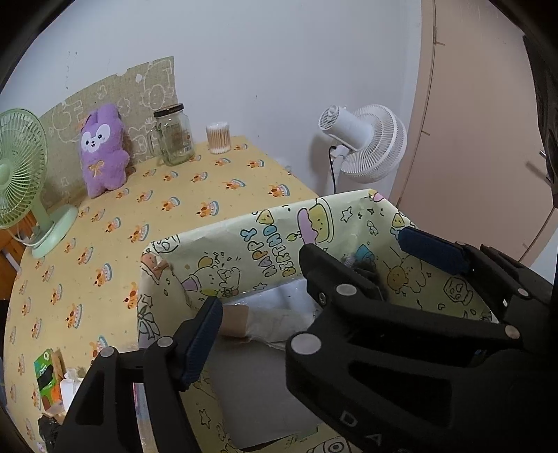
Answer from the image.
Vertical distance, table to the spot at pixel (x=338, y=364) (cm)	13
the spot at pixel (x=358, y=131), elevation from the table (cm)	2
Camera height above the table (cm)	18
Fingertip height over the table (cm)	7
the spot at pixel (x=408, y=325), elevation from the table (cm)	13
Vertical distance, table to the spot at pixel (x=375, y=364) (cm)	13
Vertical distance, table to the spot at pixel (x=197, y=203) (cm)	0
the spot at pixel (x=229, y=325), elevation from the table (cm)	2
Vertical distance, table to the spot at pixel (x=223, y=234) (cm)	9
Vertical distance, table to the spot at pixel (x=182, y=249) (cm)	9
